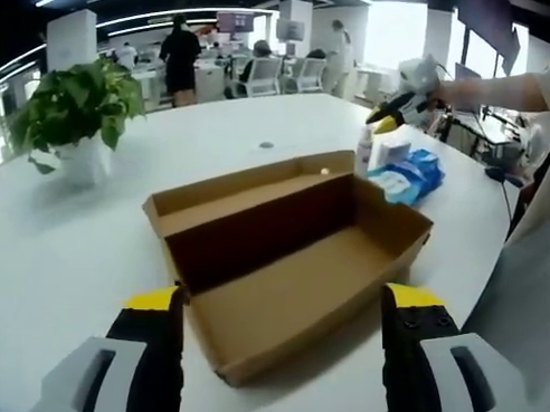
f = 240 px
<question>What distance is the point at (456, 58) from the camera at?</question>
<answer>around 285 centimetres</answer>
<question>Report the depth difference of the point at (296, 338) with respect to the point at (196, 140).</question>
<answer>around -49 centimetres</answer>
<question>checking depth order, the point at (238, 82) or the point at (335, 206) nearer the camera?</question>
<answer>the point at (335, 206)</answer>
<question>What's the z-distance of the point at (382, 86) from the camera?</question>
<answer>around 416 centimetres</answer>
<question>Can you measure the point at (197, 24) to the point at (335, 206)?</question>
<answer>around 687 centimetres</answer>
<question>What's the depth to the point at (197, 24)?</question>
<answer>around 470 centimetres</answer>
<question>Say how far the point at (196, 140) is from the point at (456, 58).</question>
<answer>around 505 centimetres</answer>
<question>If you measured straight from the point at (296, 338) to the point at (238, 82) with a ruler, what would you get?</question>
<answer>around 292 centimetres</answer>
